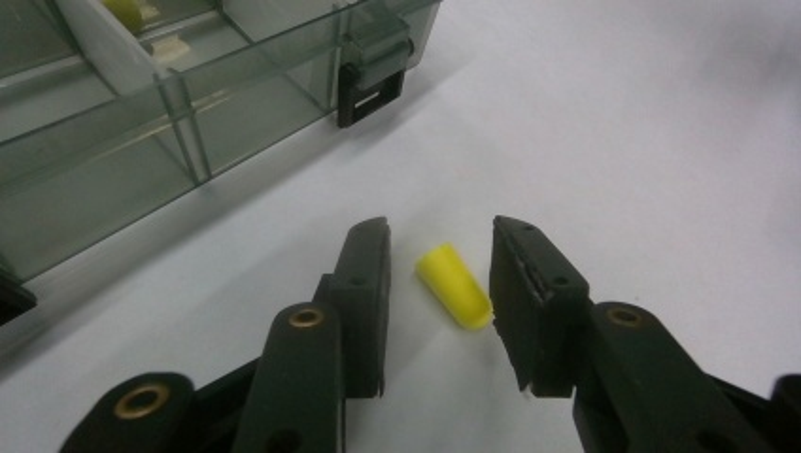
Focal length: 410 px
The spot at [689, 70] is 0 mm above the table.
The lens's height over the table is 111 mm.
